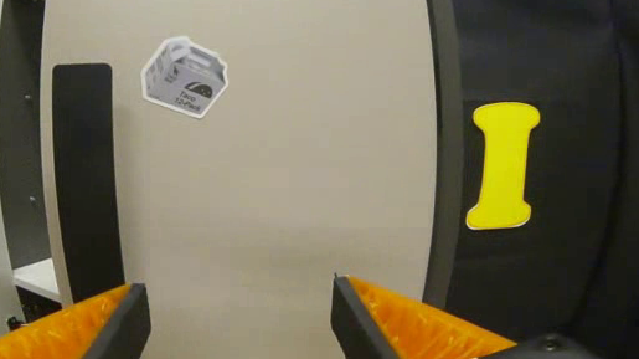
From the camera, point [474, 131] is more distant than point [24, 244] by 392mm.
Along the camera's viewing axis, point [1, 60] is 352mm out.
The z-distance from the camera to point [524, 244] is 854mm.
Relative to the camera, point [493, 93] sits at a depth of 798mm.
